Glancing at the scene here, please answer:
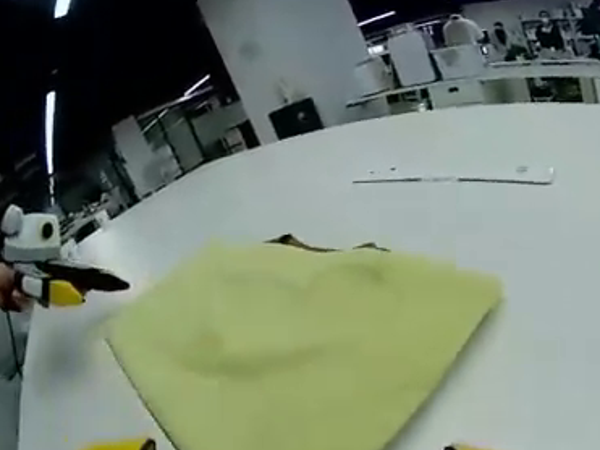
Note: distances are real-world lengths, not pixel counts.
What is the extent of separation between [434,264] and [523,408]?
133 mm

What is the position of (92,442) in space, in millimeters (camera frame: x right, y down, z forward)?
(-162, 159, 186)

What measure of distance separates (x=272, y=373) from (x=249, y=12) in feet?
11.003

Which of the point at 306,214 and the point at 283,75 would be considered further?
the point at 283,75

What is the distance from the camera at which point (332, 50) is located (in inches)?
116.25

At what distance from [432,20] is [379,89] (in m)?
3.735

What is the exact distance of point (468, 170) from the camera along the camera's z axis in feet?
1.340

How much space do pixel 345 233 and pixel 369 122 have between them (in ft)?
2.813

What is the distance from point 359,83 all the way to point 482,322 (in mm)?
2707

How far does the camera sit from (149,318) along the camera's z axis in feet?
1.107

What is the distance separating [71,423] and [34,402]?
0.120 meters

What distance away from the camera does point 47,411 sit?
24.1 centimetres

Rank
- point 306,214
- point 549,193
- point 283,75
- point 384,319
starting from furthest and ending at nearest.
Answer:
point 283,75 > point 306,214 > point 549,193 > point 384,319

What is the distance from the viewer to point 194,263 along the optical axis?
1.421 feet

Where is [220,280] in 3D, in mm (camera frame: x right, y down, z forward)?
(-84, 58, 352)

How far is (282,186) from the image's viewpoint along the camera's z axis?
26.30 inches

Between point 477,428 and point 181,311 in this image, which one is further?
point 181,311

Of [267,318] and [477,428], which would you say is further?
[267,318]

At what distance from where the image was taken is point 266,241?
0.406 m

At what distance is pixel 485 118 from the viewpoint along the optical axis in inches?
26.40

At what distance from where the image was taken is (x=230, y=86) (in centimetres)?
335.0

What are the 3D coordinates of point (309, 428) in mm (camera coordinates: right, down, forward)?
(6, 103, 152)

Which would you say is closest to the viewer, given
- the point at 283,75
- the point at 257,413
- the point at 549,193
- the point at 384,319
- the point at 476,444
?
the point at 476,444
